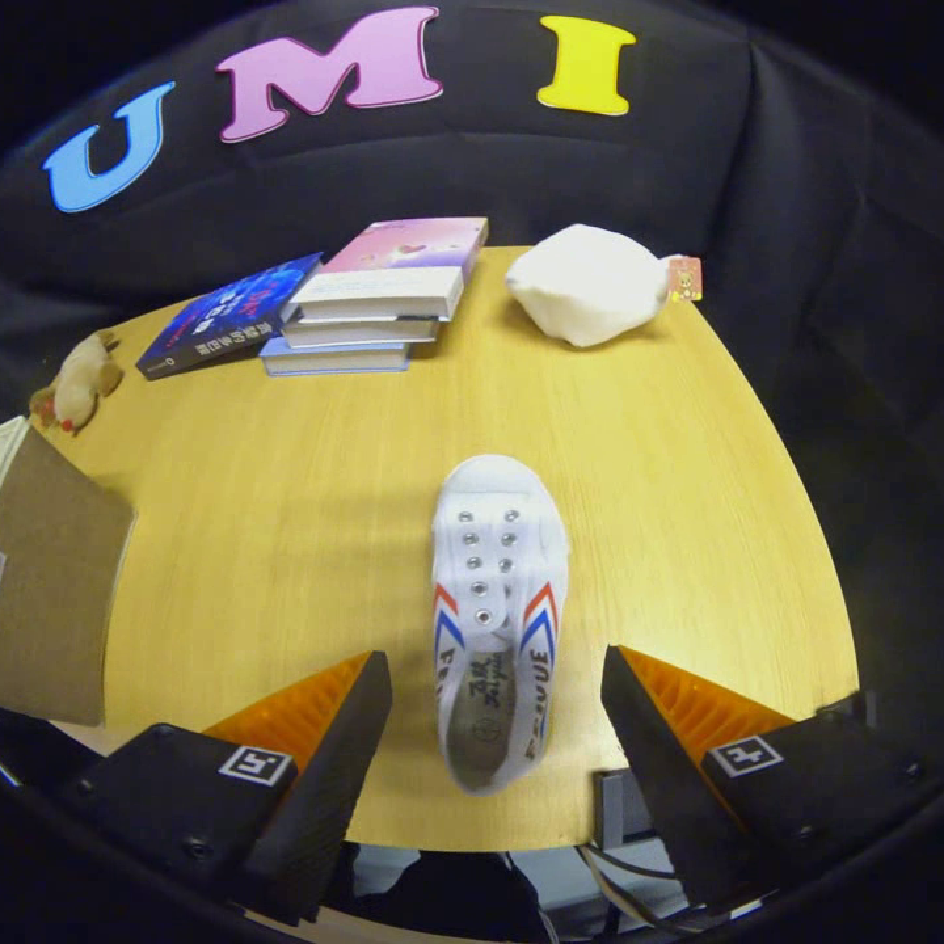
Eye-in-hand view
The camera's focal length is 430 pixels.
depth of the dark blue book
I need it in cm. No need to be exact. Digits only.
41
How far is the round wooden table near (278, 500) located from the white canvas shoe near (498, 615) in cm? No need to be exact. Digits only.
22
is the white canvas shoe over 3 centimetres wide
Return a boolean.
true
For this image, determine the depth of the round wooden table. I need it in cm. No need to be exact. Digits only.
33
